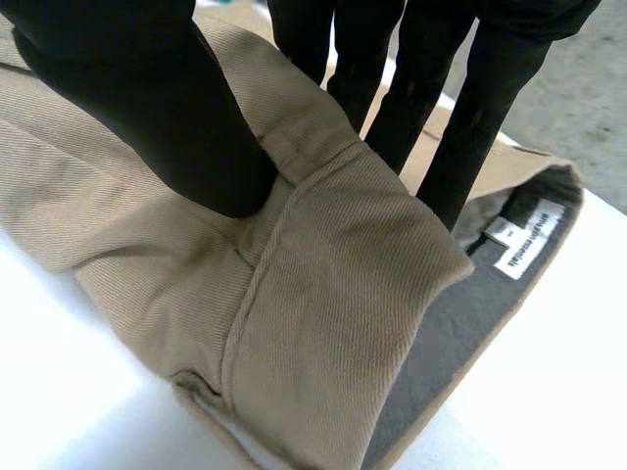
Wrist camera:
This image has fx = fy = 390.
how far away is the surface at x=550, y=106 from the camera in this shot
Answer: 57.1 cm
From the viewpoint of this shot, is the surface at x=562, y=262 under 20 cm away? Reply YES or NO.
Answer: NO
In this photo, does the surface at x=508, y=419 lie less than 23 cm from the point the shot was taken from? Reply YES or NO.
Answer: YES
